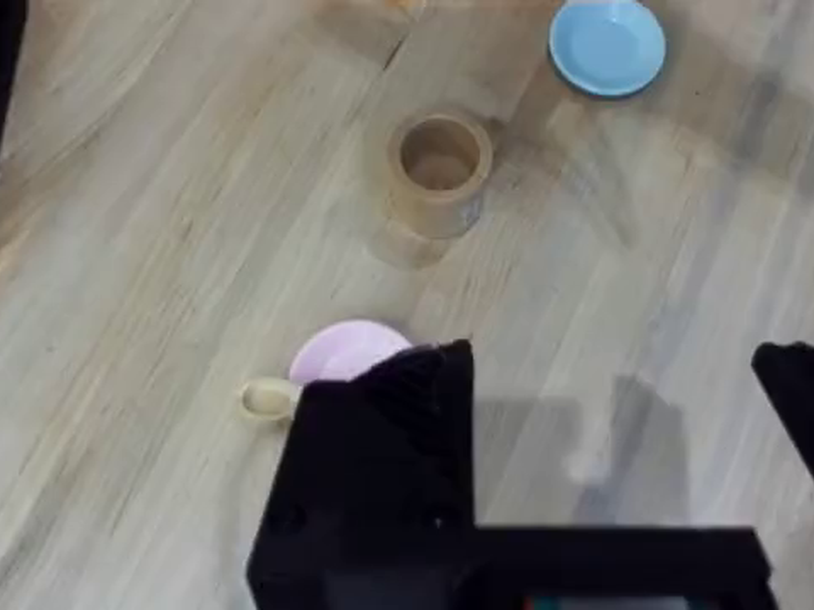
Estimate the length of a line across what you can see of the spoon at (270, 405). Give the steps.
Physical size ≈ 2.4 cm
Edges: (270, 378), (270, 421)
Apparent size = 421 - 378 = 43 px
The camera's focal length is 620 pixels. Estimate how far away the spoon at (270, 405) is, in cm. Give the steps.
Distance = focal length × physical size / apparent size = 620 × 2.4 / 43 = 34.6 cm
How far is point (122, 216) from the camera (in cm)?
37.9
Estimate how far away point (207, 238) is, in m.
0.379
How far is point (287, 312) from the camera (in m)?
0.372
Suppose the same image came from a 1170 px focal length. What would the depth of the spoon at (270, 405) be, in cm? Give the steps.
Distance = focal length × physical size / apparent size = 1170 × 2.4 / 43 = 65.3 cm
